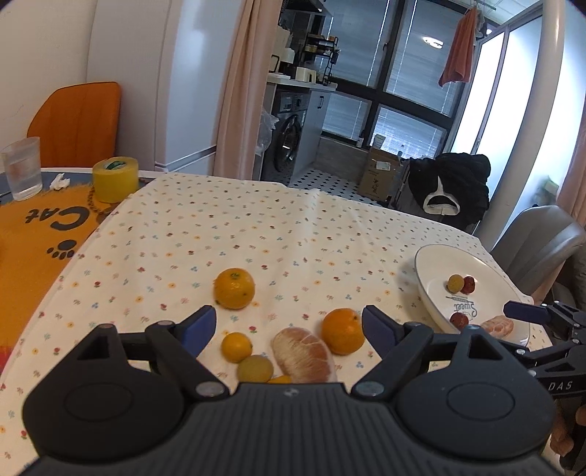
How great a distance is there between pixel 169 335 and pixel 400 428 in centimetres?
7.7

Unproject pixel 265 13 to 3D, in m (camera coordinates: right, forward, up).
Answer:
(-0.107, 0.846, 0.985)

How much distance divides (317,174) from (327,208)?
2.360 metres

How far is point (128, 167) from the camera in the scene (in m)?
0.360

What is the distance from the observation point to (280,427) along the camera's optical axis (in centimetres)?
4.7

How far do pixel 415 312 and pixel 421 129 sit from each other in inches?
105.99

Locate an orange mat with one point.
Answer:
(33, 234)

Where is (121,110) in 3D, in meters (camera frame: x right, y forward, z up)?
(-0.617, 0.766, 0.490)

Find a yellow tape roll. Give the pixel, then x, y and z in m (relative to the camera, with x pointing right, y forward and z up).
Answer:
(115,179), at (-0.264, 0.343, 0.098)

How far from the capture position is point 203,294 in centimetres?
25.9

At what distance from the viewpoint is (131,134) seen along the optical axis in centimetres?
80.1

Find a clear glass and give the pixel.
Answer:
[21,168]

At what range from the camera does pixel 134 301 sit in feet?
0.703

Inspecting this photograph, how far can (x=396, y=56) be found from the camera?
2.070 metres

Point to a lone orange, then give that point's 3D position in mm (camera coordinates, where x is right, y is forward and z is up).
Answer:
[234, 288], at (-50, 240, -39)

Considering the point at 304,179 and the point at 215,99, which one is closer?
the point at 215,99

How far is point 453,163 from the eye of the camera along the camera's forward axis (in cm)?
108.0

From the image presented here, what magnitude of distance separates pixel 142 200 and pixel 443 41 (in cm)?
294.2

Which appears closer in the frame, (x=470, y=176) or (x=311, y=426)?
(x=311, y=426)

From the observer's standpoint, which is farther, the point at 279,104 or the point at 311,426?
the point at 279,104

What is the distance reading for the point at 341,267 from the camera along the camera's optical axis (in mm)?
345

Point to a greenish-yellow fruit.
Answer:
[255, 368]
